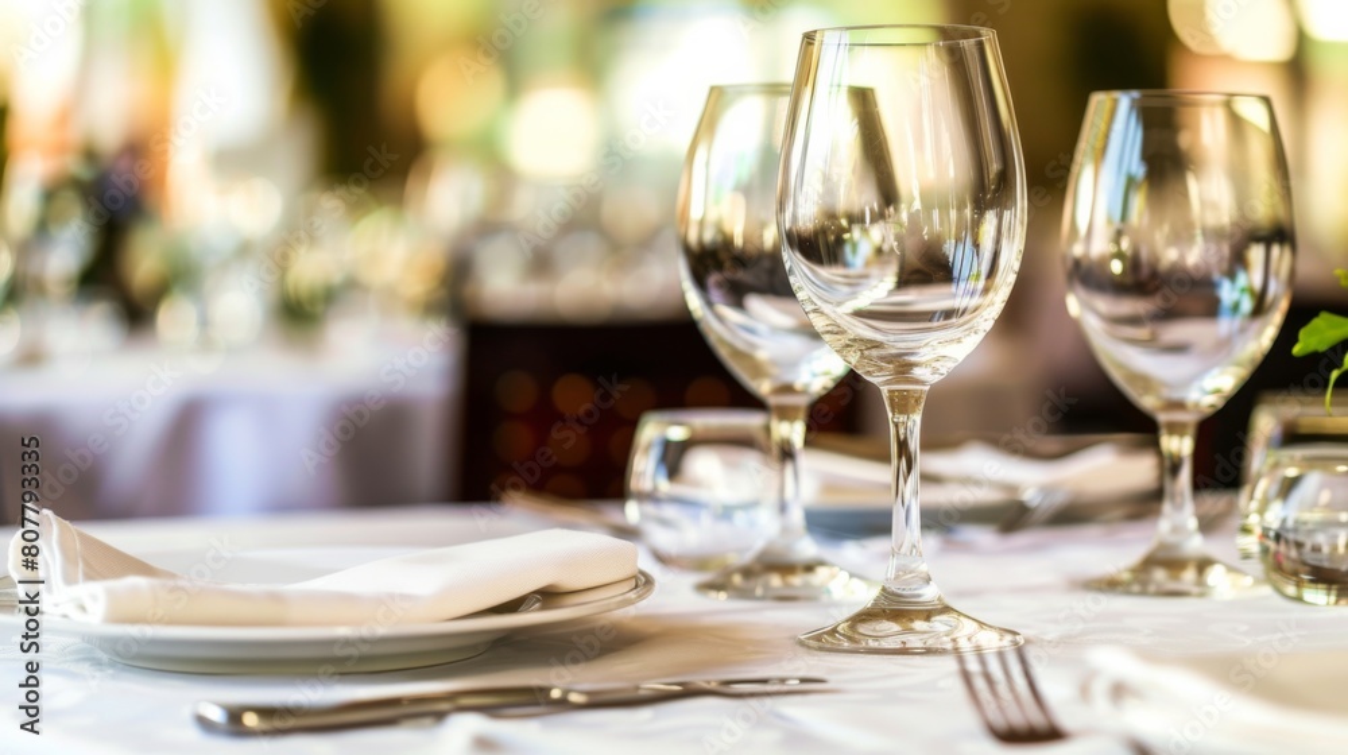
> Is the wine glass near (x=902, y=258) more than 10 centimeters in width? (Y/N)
N
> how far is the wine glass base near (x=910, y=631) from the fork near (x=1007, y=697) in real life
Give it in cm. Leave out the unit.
8.3
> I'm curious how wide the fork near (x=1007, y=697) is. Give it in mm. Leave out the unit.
21
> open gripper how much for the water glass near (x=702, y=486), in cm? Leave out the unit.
7.2
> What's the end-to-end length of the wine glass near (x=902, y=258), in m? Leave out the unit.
0.215
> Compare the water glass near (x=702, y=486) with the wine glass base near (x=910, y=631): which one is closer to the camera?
wine glass base
